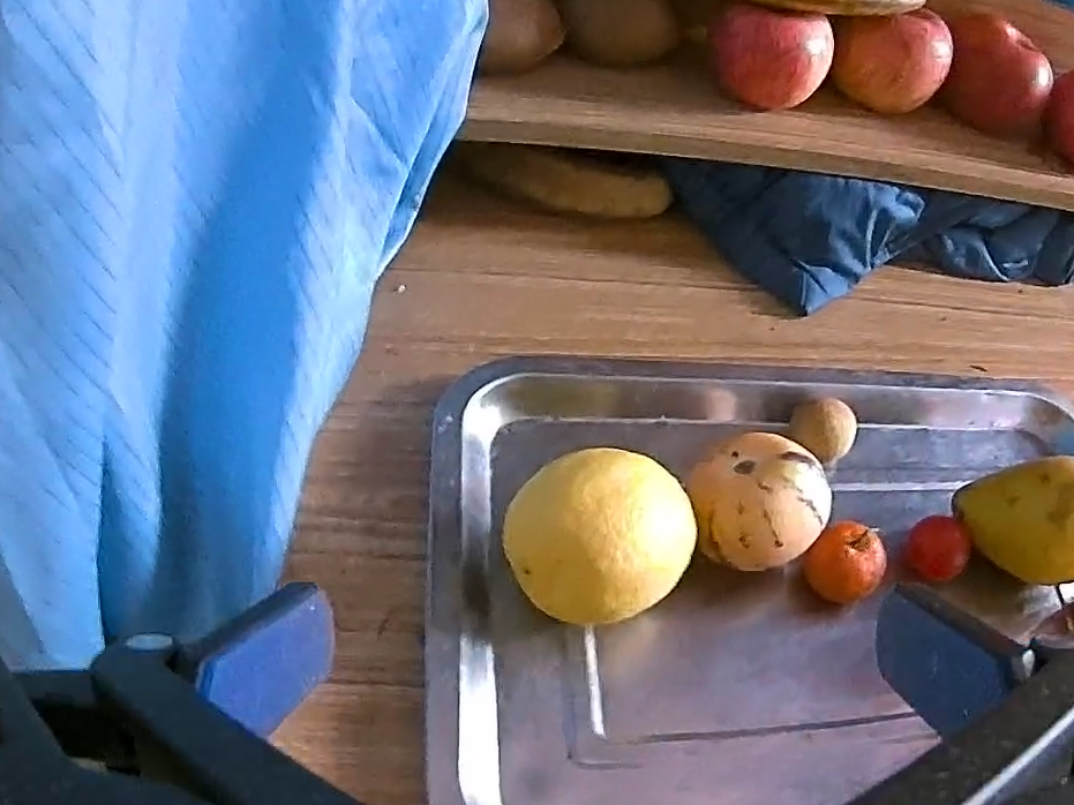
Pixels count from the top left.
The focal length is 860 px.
Would the lemon at (599,533) go between two walls 10cm apart? Answer yes or no.
yes
